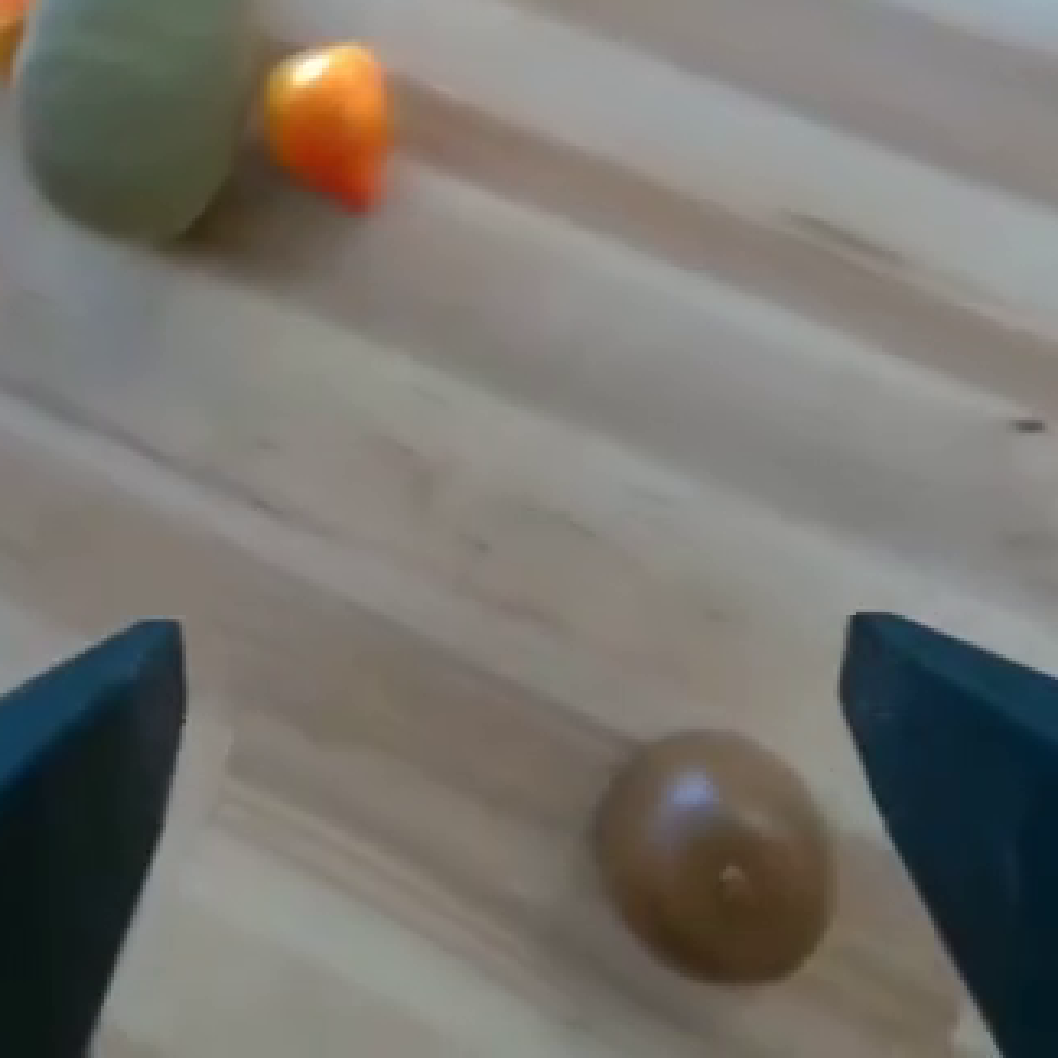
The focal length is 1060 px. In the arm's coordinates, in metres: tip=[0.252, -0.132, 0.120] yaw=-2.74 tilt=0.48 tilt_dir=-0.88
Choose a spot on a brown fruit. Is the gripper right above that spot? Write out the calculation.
Brown fruit: at (714, 851)
Going straight down, the gripper lands at: (566, 612)
Gap right in the picture ≈ 0.030 m
Gap up in the picture ≈ -0.045 m
Picture right, in the arm's axes = (cos(yaw), sin(yaw)) = (cos(-2.74), sin(-2.74)) = (-0.920, -0.391)
Picture up, in the arm's axes = (-sin(yaw), cos(yaw)) = (0.391, -0.920)
Move = gap right × picture right + gap up × picture up = 0.030 × (-0.920, -0.391) + (-0.045) × (0.391, -0.920) = (-0.045, 0.030) m
Target = tip + move = (0.252, -0.132) + (-0.045, 0.030) = (0.207, -0.102) m
Distance to move = √((-0.045)² + 0.030²) = 0.054 m
Lined up (within 0.02 m)? 0.054 ≥ 0.02, so no
